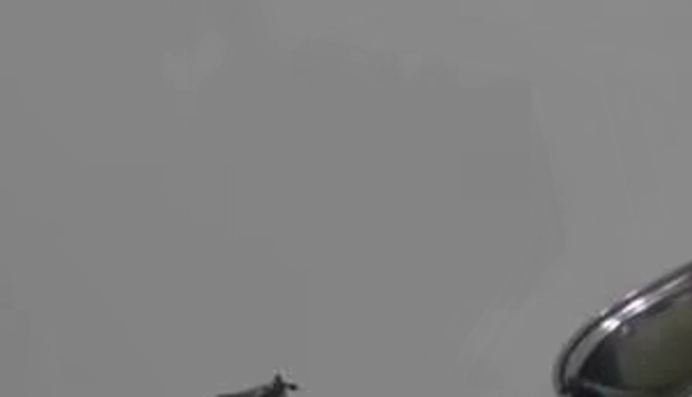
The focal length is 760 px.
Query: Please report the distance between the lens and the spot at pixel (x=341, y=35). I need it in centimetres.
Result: 57.8 cm.
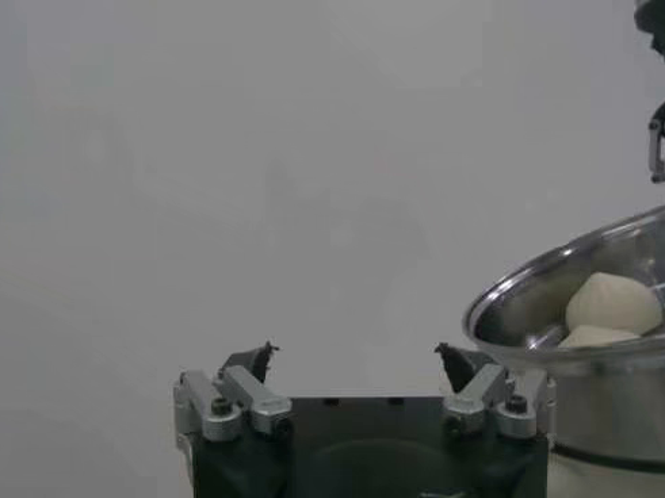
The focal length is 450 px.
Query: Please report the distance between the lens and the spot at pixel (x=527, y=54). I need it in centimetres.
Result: 58.7 cm.
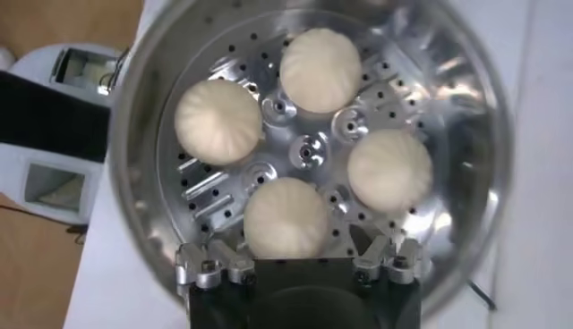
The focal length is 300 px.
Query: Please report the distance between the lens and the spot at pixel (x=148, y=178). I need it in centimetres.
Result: 25.1 cm.
